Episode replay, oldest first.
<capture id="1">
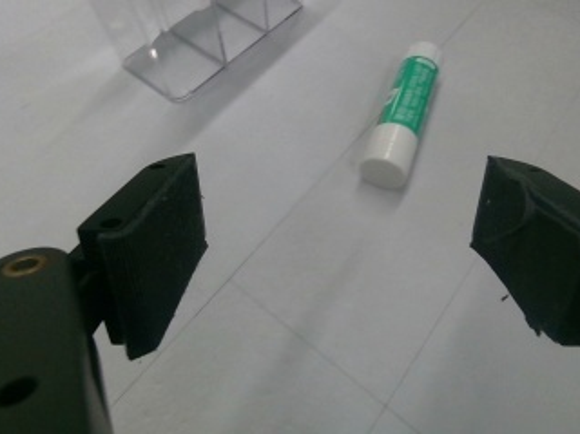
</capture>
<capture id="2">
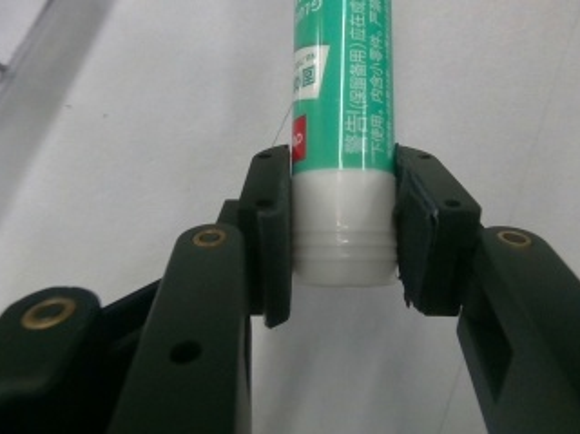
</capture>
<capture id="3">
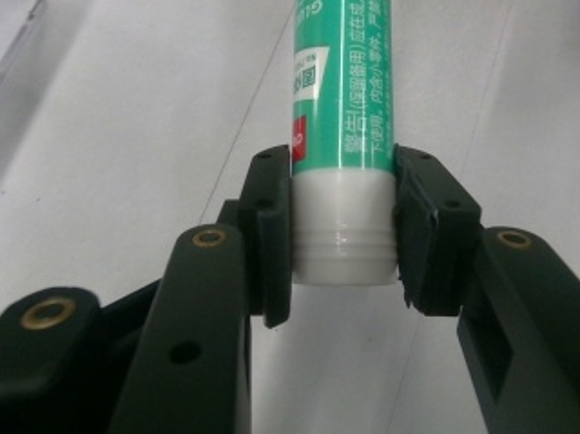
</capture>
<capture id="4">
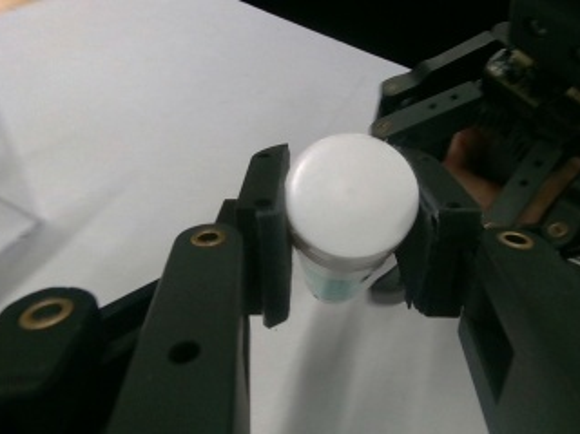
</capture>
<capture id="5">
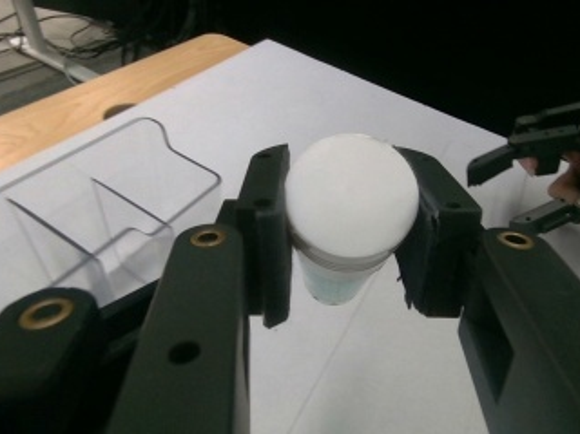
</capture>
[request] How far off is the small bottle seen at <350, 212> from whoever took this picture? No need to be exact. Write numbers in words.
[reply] ninety-two millimetres
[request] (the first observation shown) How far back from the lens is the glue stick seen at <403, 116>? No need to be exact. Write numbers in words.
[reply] two hundred seven millimetres
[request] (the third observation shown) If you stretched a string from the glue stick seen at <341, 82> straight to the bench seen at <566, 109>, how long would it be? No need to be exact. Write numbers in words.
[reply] one hundred thirty-six millimetres
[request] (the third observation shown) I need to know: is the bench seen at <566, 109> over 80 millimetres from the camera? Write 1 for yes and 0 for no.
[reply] 1
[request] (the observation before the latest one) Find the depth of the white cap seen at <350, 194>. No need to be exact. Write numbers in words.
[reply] ninety-two millimetres
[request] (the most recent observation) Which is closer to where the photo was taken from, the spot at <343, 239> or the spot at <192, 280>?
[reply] the spot at <192, 280>
